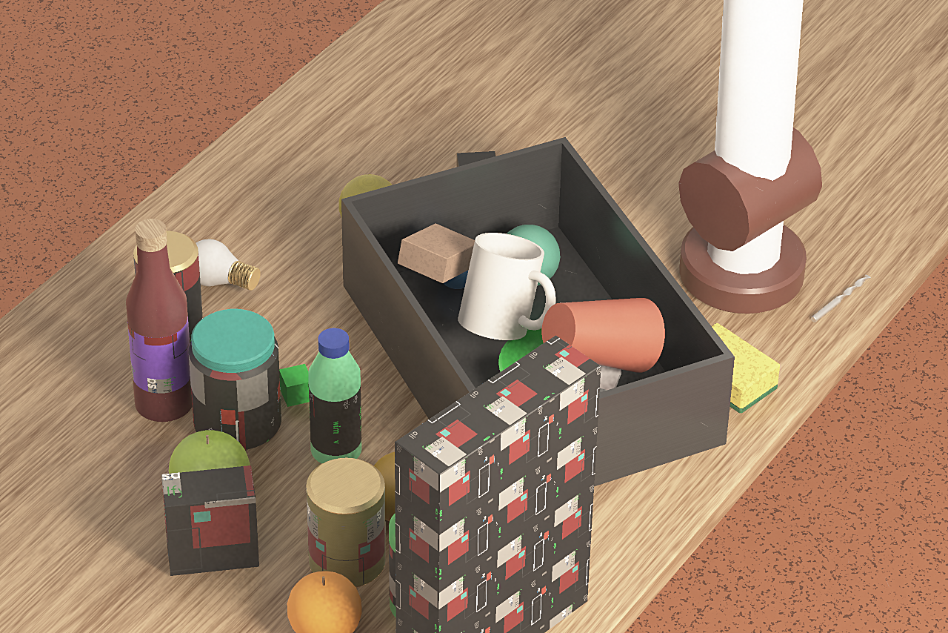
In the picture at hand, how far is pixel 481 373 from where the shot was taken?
9.885 ft

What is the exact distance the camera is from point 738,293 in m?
3.069

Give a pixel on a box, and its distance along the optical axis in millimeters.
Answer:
[210, 520], 2756 millimeters

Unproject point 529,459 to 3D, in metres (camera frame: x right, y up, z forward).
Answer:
(0.049, -0.126, 2.566)

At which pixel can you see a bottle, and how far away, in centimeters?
(158,330), 287.3 centimeters

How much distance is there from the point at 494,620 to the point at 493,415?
23.7 cm

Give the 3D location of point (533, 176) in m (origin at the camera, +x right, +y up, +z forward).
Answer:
(0.064, 0.151, 3.125)

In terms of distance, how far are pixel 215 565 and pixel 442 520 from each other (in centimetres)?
36.6

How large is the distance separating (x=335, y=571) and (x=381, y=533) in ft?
0.190

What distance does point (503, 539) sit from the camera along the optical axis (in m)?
2.604

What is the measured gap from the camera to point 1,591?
278.1cm

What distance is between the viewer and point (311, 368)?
9.369 feet

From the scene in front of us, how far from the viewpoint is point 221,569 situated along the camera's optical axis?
280.2 cm

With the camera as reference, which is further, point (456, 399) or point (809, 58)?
point (809, 58)

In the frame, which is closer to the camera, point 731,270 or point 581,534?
point 581,534

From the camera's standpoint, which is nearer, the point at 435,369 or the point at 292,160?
the point at 435,369

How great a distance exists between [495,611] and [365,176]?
66.4 centimetres

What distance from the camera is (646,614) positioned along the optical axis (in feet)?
12.517

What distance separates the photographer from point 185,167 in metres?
3.264
